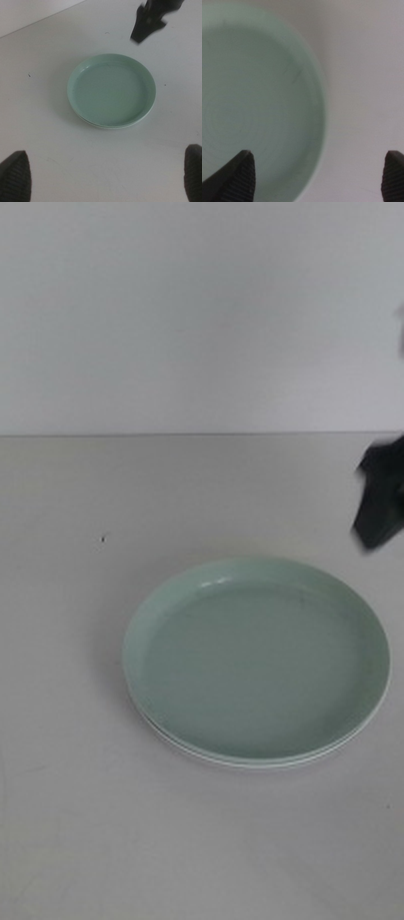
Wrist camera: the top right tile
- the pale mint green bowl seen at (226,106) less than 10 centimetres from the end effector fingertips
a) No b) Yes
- a
